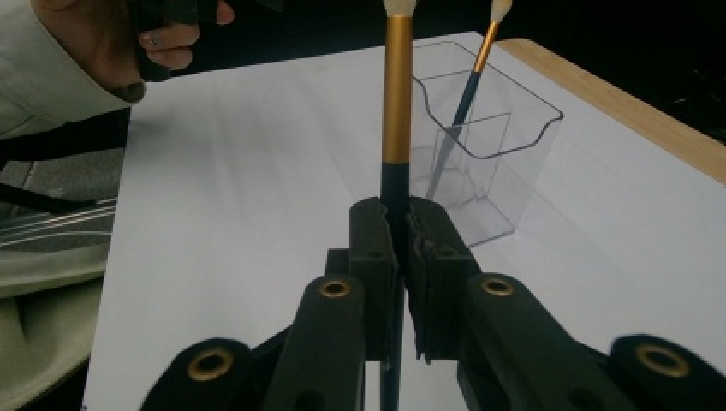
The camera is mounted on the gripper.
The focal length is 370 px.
1. Which of the brush at column 396, row 103 and the spot at column 545, row 254 is at the front, depth-wise?
the brush at column 396, row 103
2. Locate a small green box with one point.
No small green box in view, so I can't say.
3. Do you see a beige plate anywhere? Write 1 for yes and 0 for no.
0
4. I want to know how far the spot at column 125, row 69 is from the camera. Use metres.
around 0.316 m
